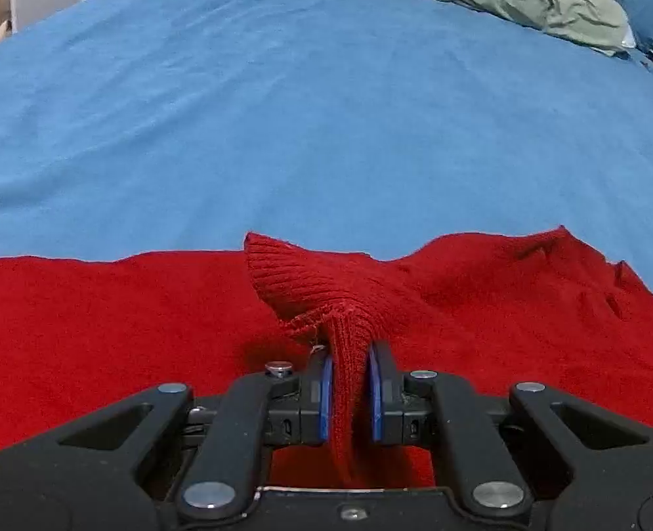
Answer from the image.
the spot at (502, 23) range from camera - 827 mm.
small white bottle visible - NO.
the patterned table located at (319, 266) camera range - No patterned table in this image.
